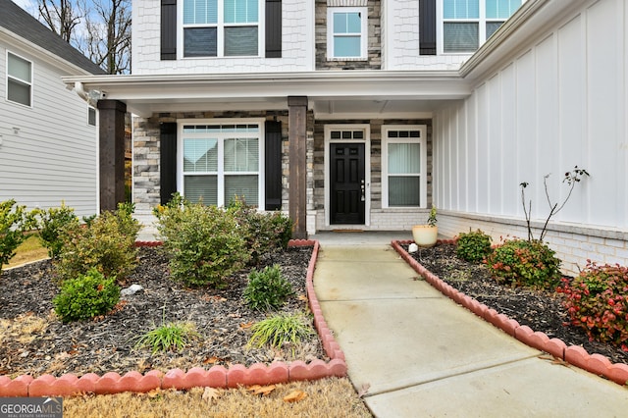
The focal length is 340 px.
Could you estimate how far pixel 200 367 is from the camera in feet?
7.04

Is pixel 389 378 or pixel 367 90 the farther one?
pixel 367 90

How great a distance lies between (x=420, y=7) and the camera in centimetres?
708

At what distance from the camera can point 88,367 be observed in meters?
2.16

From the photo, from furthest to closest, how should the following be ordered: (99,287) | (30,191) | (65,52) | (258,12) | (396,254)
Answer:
1. (65,52)
2. (30,191)
3. (258,12)
4. (396,254)
5. (99,287)

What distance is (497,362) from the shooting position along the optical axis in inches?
87.7

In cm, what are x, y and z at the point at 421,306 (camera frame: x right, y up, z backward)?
(104, -95, -326)

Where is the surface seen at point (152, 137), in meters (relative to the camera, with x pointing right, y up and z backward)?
(-3.66, 1.61, -7.62)

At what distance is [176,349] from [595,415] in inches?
97.7

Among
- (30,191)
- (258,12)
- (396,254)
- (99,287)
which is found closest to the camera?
(99,287)

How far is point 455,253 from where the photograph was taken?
17.1 feet

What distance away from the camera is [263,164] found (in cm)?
748

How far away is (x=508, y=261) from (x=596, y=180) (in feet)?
3.92

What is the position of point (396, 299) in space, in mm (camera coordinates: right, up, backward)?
(854, -935, -3459)

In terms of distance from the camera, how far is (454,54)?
23.4 ft

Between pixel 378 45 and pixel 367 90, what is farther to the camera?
pixel 378 45

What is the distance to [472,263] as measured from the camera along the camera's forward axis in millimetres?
4648

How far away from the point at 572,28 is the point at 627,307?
3.15 m

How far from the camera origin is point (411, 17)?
7137mm

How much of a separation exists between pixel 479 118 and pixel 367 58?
328 centimetres

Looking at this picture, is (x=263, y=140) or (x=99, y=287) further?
(x=263, y=140)

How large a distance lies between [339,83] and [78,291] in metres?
5.03

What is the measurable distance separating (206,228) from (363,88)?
405 centimetres
